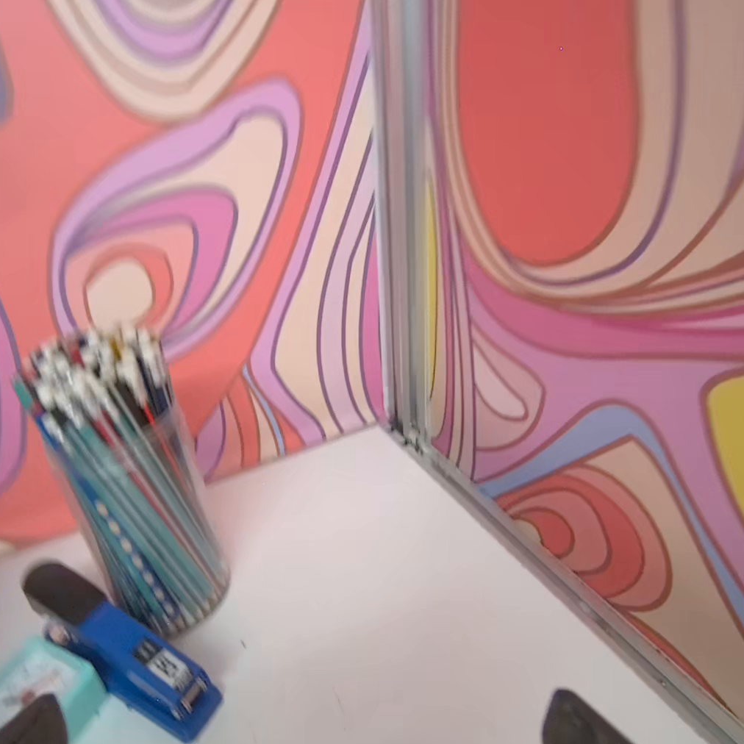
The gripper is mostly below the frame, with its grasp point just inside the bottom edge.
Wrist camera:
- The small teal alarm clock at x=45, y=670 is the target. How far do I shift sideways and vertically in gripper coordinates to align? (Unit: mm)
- Left: 157 millimetres, then down: 156 millimetres
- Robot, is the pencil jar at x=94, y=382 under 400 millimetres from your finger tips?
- Yes
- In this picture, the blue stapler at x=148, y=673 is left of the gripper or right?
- Left
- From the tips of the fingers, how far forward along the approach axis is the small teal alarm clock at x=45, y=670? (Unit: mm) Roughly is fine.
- 140 millimetres
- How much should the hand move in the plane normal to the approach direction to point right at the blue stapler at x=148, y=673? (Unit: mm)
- Left: 92 millimetres, then down: 145 millimetres
